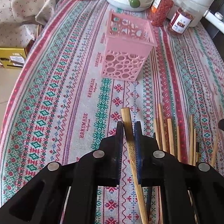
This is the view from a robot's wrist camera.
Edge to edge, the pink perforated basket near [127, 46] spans 7.3 centimetres.
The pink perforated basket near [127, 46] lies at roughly 21.9 centimetres from the camera.
